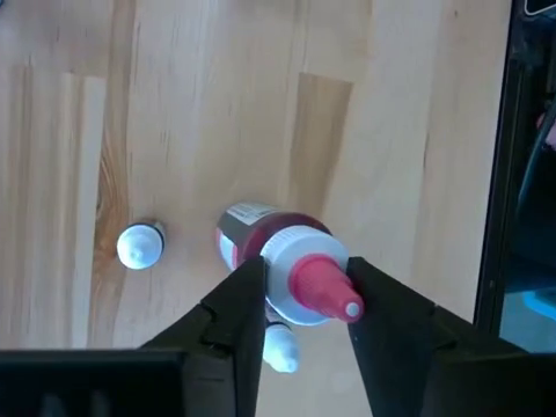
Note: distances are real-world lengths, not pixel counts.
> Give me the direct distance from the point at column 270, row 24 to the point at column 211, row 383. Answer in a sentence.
The Euclidean distance from the point at column 270, row 24 to the point at column 211, row 383 measures 18.7 cm.
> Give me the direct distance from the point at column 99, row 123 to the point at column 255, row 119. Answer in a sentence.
The Euclidean distance from the point at column 99, row 123 to the point at column 255, row 119 measures 7.4 cm.
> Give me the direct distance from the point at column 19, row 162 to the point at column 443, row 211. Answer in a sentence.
The Euclidean distance from the point at column 19, row 162 to the point at column 443, row 211 measures 22.4 cm.
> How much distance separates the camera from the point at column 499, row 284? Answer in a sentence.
The depth of the point at column 499, row 284 is 23.6 cm.
